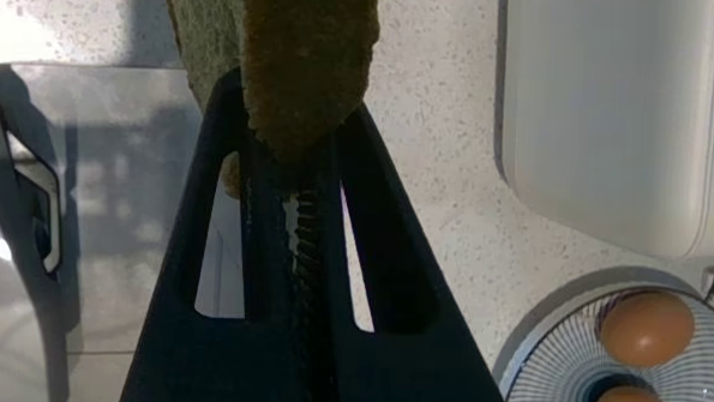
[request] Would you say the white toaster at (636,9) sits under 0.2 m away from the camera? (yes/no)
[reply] no
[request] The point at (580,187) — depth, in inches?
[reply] 16.3
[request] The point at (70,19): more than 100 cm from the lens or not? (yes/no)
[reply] no
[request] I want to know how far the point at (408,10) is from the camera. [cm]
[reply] 46.2
